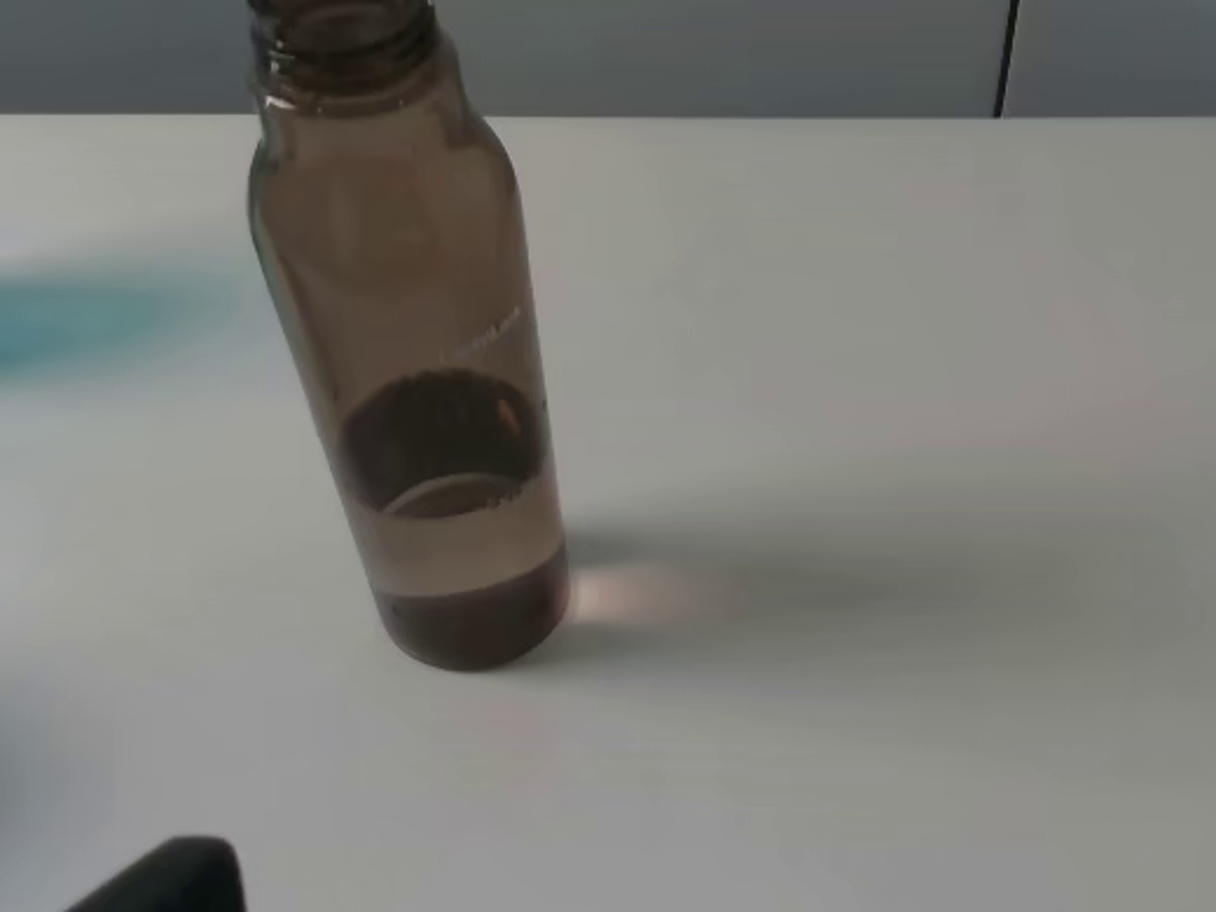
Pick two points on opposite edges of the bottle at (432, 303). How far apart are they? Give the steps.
Actual span ≈ 6.2 cm
Edge pixels: (283, 324), (529, 291)
Span in pixels = √((529 − 283)² + (324 − 291)²) = 248 px
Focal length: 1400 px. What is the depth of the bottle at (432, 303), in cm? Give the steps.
Distance = focal length × actual span / span in pixels = 1400 × 6.2 / 248 = 35.0 cm
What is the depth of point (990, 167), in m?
0.638
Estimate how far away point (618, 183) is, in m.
0.628
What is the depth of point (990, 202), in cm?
61.9
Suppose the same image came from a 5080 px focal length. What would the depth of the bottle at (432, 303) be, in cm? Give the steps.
Distance = focal length × actual span / span in pixels = 5080 × 6.2 / 248 = 127.0 cm
